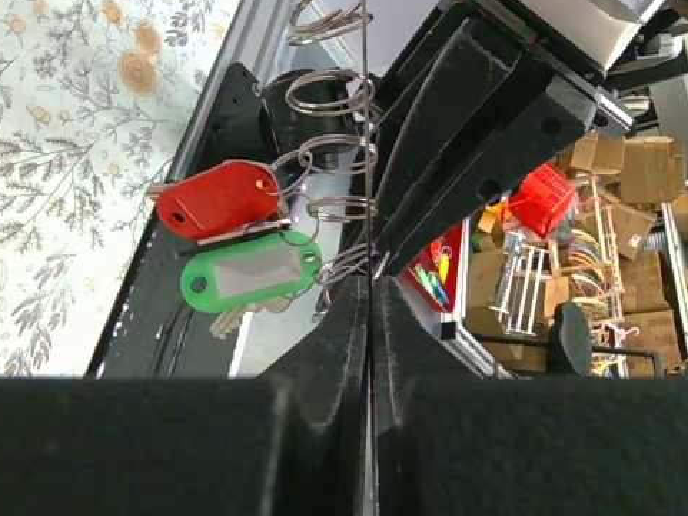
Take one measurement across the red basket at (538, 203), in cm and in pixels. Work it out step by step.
Physical size ≈ 34.1 cm
Edge pixels: (524, 223), (560, 175)
Size in the image = √((560 - 524)² + (223 - 175)²) = 60 px
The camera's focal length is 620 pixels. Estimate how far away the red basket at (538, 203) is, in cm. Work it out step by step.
Distance = focal length × physical size / size in the image = 620 × 34.1 / 60 = 352.4 cm
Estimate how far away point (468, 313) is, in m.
3.040
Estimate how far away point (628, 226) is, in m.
3.971
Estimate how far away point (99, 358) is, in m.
0.441
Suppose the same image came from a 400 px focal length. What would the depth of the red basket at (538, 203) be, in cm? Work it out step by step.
Distance = focal length × physical size / size in the image = 400 × 34.1 / 60 = 227.3 cm
